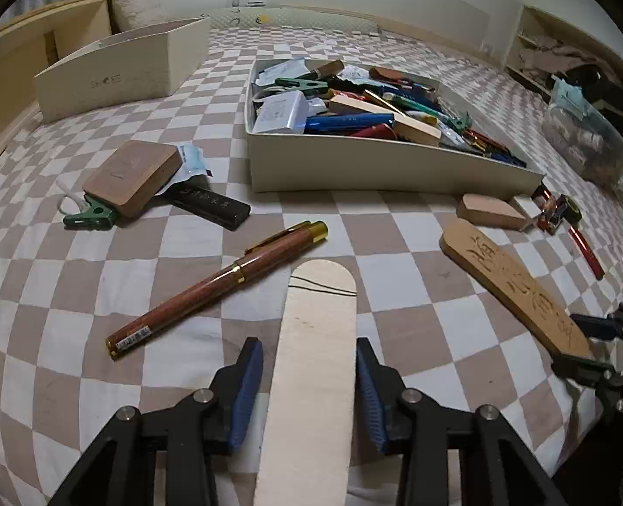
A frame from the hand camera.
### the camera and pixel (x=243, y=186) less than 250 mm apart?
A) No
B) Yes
B

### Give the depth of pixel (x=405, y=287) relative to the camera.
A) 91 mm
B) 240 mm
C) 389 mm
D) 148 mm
D

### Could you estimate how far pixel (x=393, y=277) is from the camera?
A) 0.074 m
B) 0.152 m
B

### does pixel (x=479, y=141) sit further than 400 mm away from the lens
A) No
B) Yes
A

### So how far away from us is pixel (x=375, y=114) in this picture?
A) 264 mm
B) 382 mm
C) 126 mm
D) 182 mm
D

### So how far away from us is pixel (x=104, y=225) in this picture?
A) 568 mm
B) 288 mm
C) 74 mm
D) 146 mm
D

